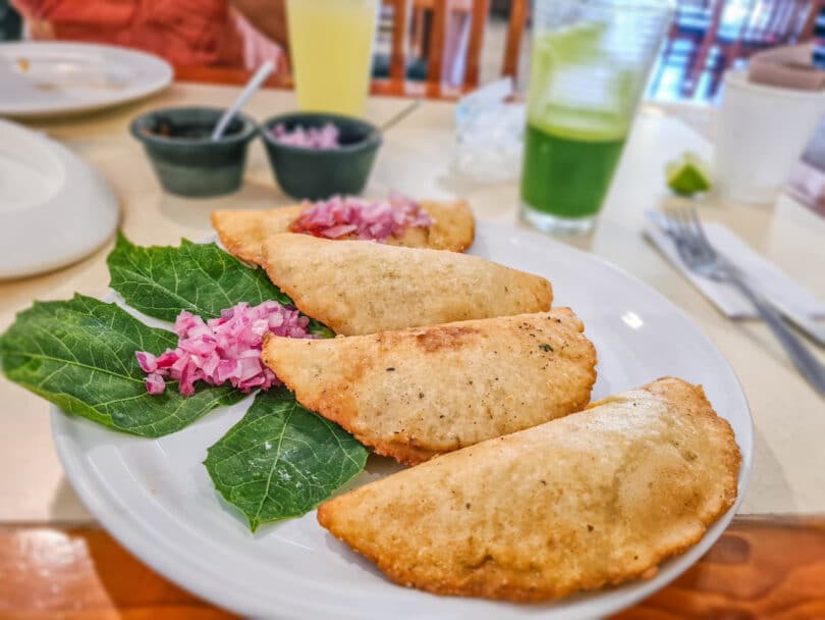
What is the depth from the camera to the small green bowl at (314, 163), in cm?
43.9
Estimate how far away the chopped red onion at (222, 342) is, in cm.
23.4
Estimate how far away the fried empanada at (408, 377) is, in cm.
22.8
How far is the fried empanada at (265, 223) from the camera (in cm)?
33.1
